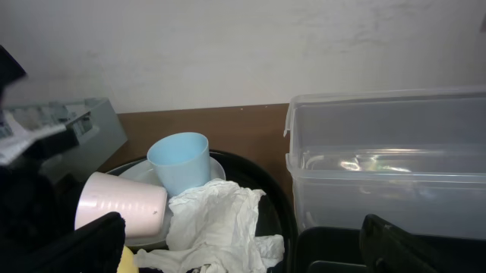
If the gripper slid straight sideways into the blue cup, which side of the blue cup, as the camera sees it, would not take the hit, left or right?
=> left
Which way should I slide the crop box to centre the plate at (140, 174), right or left?
=> left
Panning which way, right or left, would be sensible if you want the plate at (140, 174) centred in the shot?
=> left
